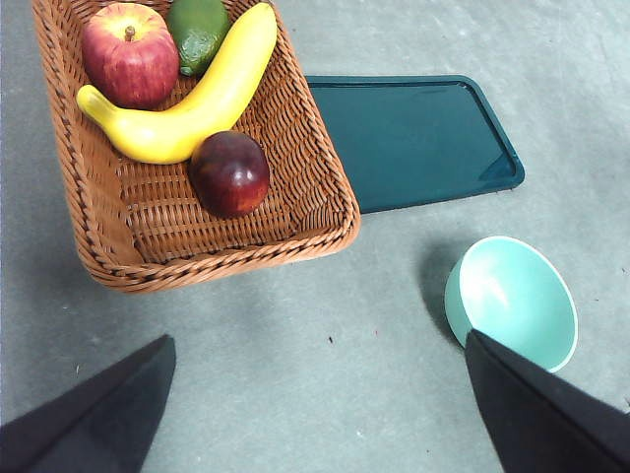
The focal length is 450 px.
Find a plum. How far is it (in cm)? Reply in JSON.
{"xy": [228, 174], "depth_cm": 31.9}
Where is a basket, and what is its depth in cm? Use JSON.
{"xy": [325, 211], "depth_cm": 36.3}
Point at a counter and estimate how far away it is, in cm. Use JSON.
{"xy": [296, 326], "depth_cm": 35.9}
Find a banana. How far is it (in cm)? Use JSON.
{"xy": [198, 99], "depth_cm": 35.2}
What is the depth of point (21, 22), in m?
0.39
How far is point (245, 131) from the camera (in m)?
0.41
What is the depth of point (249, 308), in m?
0.35
